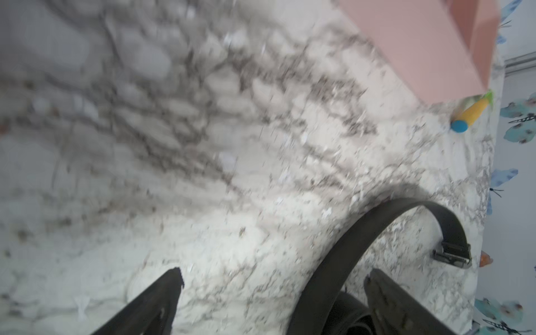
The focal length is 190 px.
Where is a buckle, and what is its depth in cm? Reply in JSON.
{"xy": [455, 255], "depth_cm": 35.8}
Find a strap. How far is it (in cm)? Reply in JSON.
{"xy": [326, 282], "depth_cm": 18.9}
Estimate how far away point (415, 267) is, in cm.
32.8
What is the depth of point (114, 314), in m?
0.120
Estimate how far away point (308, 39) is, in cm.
18.3
